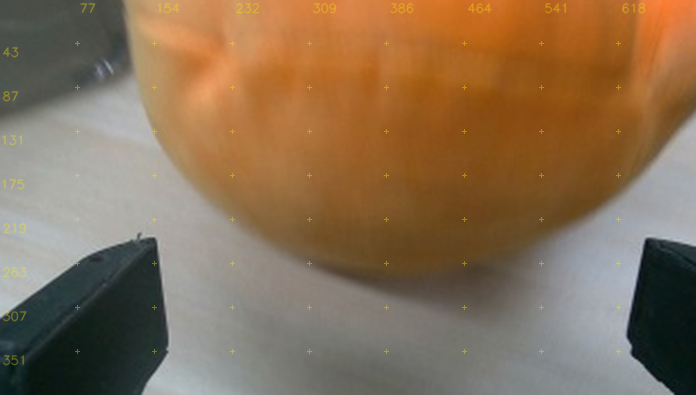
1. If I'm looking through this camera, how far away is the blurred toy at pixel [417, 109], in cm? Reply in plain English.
The z-distance from the camera to the blurred toy at pixel [417, 109] is 8.6 centimeters.
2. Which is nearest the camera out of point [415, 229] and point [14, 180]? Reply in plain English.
Between point [415, 229] and point [14, 180], the one more in the foreground is point [415, 229].
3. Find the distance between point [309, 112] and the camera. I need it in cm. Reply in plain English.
The distance from the camera to point [309, 112] is 9.1 centimeters.
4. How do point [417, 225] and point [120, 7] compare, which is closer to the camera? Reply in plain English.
Of point [417, 225] and point [120, 7], the shallower in depth is point [417, 225].
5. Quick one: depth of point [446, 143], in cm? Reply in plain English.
In this image, the depth of point [446, 143] is roughly 9.0 centimeters.
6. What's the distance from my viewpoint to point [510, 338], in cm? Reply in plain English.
Point [510, 338] lies at roughly 14.9 centimeters from the camera.
